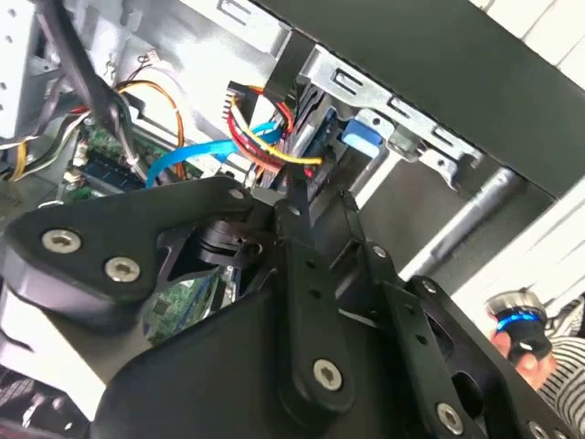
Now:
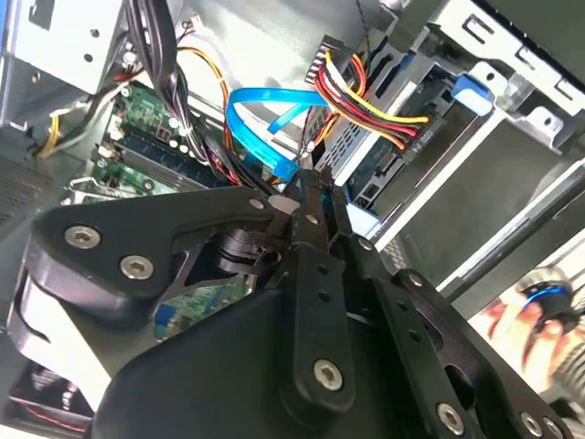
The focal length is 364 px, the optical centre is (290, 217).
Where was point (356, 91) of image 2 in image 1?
[286, 125]
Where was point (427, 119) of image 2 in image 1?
[320, 161]
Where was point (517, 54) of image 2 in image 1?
[390, 103]
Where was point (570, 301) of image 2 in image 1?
[544, 328]
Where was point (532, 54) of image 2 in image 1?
[404, 104]
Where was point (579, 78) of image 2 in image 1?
[448, 126]
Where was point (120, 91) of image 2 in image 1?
[82, 121]
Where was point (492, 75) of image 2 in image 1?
[377, 120]
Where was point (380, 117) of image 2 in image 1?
[281, 159]
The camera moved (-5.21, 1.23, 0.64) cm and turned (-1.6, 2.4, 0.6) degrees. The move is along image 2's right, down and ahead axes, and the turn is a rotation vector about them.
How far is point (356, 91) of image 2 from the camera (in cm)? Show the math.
Same point in image 1: (286, 125)
Lens distortion: small
With the camera's turn undone = (286, 125) rotated by (1.6, -2.4, -0.6) degrees = (270, 114)
Shift in x = 270 - 356 = -86 px
Pixels from centre = 270 - 290 = -20 px
Depth = (focal length * move right - pixels from centre * move ahead) / shift = (364 * (-5.21) - (-20) * 0.64) / (-86) = (-1896.44 - (-12.8)) / (-86) = -1883.64 / (-86) = 21.9 cm
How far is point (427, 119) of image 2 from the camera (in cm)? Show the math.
Same point in image 1: (320, 161)
Lens distortion: small
With the camera's turn undone = (320, 161) rotated by (1.6, -2.4, -0.6) degrees = (304, 150)
Shift in x = 304 - 427 = -123 px
Pixels from centre = 304 - 290 = 14 px
Depth = (focal length * move right - pixels from centre * move ahead) / shift = (364 * (-5.21) - 14 * 0.64) / (-123) = (-1896.44 - 8.96) / (-123) = -1905.4 / (-123) = 15.5 cm
